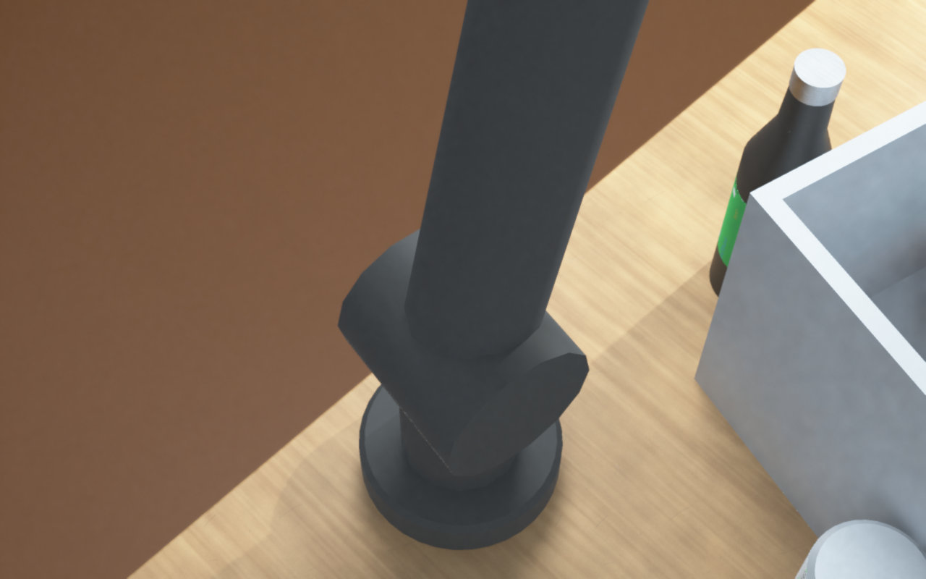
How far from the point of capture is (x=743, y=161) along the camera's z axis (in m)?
0.938

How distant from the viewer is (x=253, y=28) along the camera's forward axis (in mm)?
2288

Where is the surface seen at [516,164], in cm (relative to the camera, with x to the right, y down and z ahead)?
(2.5, -5.7, 67.2)

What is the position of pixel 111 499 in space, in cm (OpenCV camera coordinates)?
(-44.8, 26.7, 186.6)

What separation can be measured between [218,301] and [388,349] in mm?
1239

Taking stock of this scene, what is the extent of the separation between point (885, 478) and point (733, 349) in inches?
5.50

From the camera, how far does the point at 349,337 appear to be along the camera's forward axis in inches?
33.47

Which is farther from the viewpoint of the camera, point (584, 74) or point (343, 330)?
point (343, 330)

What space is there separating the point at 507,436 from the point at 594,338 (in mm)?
206

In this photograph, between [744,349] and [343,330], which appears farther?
[744,349]

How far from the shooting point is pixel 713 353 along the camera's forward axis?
0.965 m

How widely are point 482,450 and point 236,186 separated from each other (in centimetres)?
136.1

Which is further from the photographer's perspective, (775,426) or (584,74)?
(775,426)

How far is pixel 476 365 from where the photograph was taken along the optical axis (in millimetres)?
791

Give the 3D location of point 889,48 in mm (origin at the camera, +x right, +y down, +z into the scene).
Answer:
(342, -193, 1173)

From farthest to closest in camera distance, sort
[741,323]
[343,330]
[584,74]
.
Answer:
[741,323]
[343,330]
[584,74]

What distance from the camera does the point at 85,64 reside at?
2246mm

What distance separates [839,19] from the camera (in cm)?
118.9

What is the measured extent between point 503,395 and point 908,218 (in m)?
0.338

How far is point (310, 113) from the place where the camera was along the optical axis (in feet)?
7.215

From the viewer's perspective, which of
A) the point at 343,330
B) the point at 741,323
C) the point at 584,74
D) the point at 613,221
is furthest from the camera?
the point at 613,221

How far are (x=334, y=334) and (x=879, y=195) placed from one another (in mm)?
1184

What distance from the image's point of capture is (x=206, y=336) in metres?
1.994
